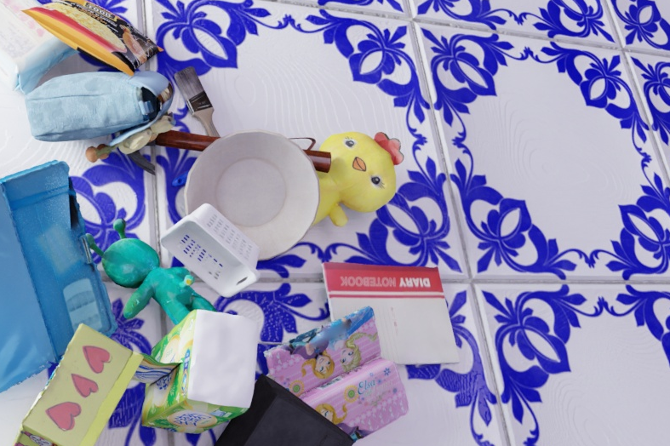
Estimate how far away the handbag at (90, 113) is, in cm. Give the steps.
Edge pixels: (25, 103), (172, 101)
Real span ≈ 19.7 cm
Span in the image = √((172 − 25)² + (103 − 101)²) = 147 px
Focal length ≈ 780 px
Distance from the camera = focal length × real span ÷ span in the image = 780 × 19.7 ÷ 147 = 104.5 cm
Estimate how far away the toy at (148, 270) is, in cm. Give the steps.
Edge pixels: (121, 218), (174, 324)
Real span ≈ 15.2 cm
Span in the image = √((174 − 121)² + (324 − 218)²) = 119 px
Distance from the camera = focal length × real span ÷ span in the image = 780 × 15.2 ÷ 119 = 99.6 cm
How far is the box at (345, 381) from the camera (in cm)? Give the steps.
Edge pixels: (268, 375), (377, 329)
Real span ≈ 15.5 cm
Span in the image = √((377 − 268)² + (375 − 329)²) = 118 px
Distance from the camera = focal length × real span ÷ span in the image = 780 × 15.5 ÷ 118 = 102.5 cm
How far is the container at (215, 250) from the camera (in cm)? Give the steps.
Edge pixels: (181, 218), (254, 282)
Real span ≈ 13.0 cm
Span in the image = √((254 − 181)² + (282 − 218)²) = 97 px
Distance from the camera = focal length × real span ÷ span in the image = 780 × 13.0 ÷ 97 = 104.5 cm
